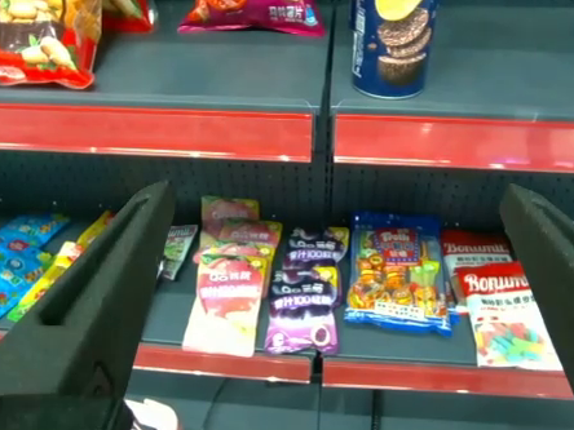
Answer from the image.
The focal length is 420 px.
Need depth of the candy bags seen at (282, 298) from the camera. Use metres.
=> Close to 0.685 m.
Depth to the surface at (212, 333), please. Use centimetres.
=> Maybe 64.9 cm.
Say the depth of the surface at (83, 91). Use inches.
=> Looks like 15.1 in.
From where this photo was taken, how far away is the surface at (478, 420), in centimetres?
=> Around 91.6 cm.
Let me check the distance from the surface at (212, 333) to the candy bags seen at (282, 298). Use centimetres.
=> ~12.2 cm
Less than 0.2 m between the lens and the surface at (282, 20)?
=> no
